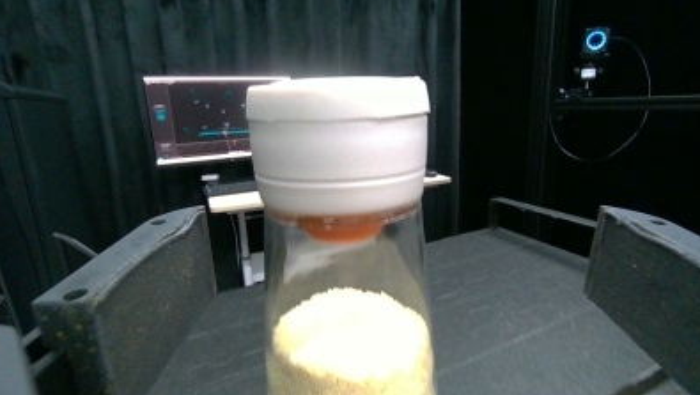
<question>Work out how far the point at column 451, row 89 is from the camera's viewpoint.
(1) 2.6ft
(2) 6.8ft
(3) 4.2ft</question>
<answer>2</answer>
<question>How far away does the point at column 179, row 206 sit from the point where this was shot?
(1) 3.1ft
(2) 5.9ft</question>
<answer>2</answer>
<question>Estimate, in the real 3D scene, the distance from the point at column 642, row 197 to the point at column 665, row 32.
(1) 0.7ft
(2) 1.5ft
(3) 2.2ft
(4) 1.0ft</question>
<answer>2</answer>
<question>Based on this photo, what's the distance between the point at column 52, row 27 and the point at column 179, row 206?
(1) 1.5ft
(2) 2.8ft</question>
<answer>2</answer>
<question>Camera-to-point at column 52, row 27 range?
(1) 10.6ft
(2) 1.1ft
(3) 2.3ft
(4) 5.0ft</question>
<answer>4</answer>
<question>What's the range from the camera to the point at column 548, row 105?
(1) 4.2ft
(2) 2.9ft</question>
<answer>1</answer>
